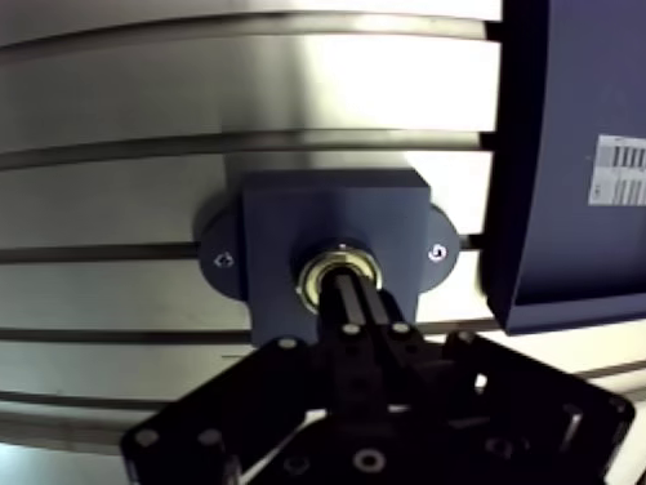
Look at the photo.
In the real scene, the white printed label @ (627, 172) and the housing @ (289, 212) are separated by 0.175 meters, point to point.
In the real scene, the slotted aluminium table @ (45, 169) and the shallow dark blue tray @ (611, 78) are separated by 0.268 meters, point to point.
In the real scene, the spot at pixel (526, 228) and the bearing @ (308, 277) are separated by 0.095 meters, point to point.
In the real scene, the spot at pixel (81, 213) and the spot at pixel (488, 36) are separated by 0.202 meters, point to point.
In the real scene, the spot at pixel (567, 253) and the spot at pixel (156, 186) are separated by 0.205 meters, point to point.
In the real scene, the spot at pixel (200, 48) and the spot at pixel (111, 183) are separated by 0.072 meters, point to point.
